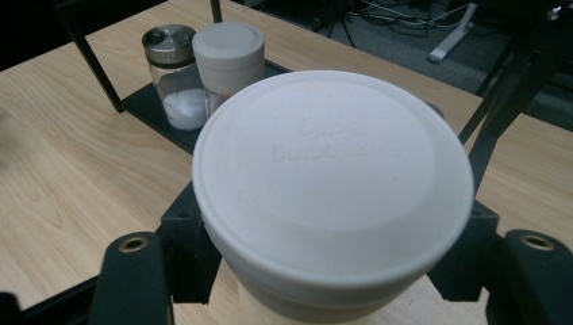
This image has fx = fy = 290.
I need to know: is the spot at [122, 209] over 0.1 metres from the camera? yes
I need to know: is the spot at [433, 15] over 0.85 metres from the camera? yes
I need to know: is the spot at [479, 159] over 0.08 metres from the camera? yes
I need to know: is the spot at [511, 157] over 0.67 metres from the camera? no
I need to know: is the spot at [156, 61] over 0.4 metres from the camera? no
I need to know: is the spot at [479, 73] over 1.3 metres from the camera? yes
